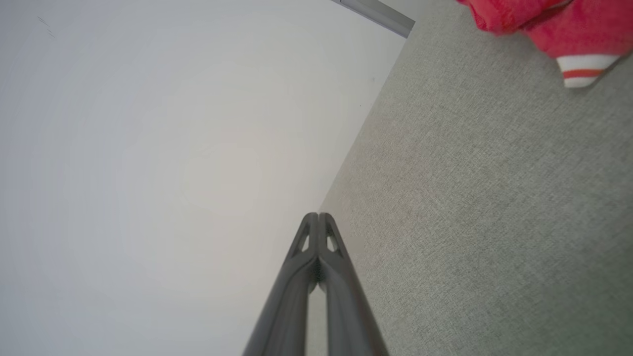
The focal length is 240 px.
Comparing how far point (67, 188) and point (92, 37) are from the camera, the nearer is point (92, 37).
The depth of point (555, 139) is 126 mm.
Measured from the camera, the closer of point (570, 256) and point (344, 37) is point (570, 256).
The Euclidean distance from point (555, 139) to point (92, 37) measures 637 mm.
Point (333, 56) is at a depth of 500 mm.
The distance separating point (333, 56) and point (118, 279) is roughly 693 mm.
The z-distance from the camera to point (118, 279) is 549 mm.
